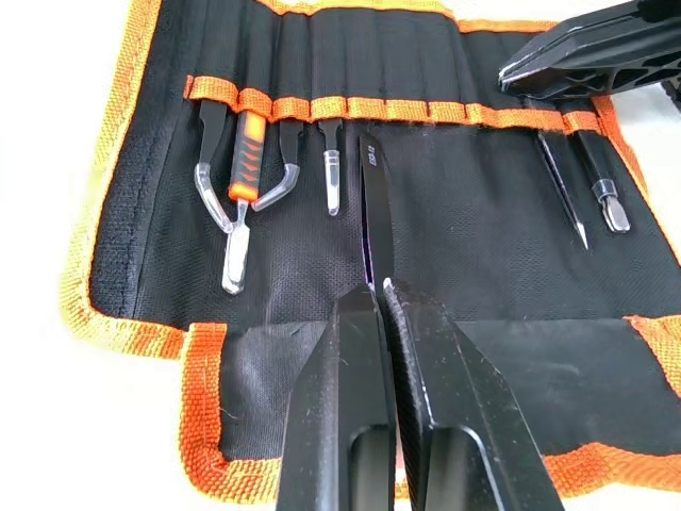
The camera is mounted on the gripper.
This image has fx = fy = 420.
greater camera distance (the surface at (405, 320), the surface at (168, 98)):
The surface at (168, 98)
the surface at (168, 98) ↔ the surface at (339, 282) distance:
9 cm
the surface at (339, 282) vs the surface at (490, 192) farther:
The surface at (490, 192)
camera-to-surface at (112, 96) distance:
14 cm
viewer distance to the surface at (612, 126):
18 cm
